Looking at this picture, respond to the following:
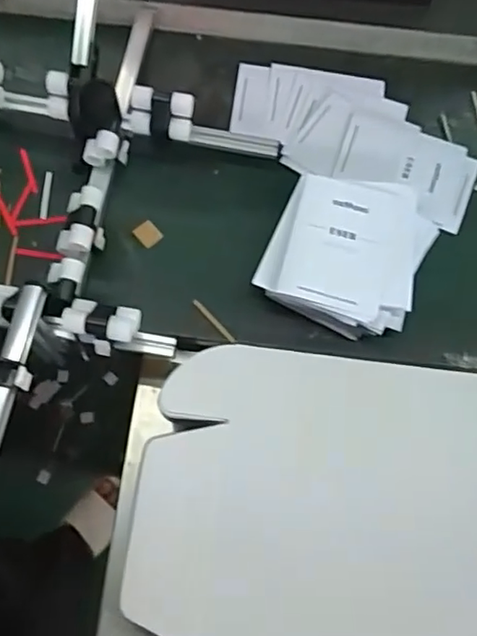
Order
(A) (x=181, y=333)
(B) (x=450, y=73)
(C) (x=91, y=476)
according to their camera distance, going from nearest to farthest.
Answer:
(A) (x=181, y=333) < (B) (x=450, y=73) < (C) (x=91, y=476)

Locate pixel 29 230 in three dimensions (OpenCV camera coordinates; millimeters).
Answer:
(-228, -96, 632)

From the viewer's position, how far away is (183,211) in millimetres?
639

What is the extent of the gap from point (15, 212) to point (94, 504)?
737 mm

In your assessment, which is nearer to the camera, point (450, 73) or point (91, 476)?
point (450, 73)

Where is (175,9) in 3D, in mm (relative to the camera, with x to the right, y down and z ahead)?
(-76, -373, 701)

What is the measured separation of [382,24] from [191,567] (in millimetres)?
640

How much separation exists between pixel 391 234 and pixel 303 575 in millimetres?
342

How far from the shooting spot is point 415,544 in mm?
544

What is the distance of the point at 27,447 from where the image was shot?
4.117ft

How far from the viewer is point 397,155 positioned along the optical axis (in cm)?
63.4

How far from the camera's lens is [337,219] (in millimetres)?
581

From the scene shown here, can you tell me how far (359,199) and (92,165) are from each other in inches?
11.10

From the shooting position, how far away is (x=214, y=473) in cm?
56.8

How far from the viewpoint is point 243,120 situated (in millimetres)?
662

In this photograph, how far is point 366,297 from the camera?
562mm

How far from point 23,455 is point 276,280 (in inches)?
35.61

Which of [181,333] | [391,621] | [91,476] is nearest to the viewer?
[391,621]

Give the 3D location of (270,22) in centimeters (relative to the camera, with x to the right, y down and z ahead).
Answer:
(3.9, -35.8, 70.2)

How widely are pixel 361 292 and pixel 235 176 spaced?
20.1 cm

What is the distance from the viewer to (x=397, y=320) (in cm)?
58.3

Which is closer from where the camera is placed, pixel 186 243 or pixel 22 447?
pixel 186 243
